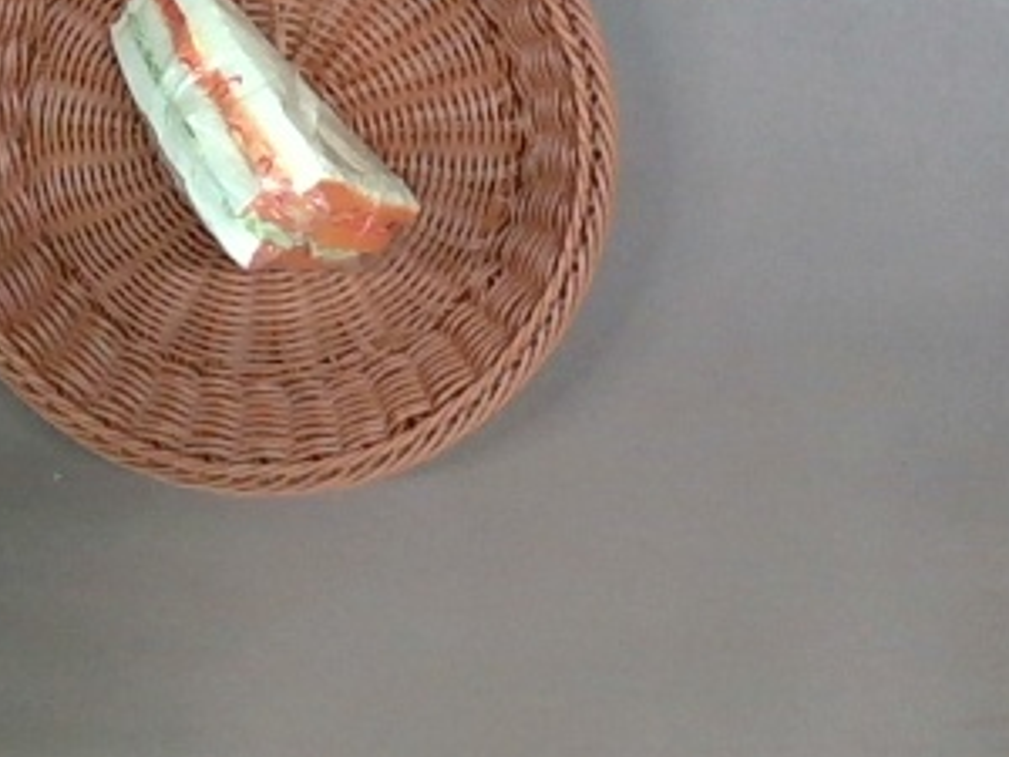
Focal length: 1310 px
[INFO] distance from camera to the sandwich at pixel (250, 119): 47.8cm
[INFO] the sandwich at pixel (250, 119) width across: 6.5cm
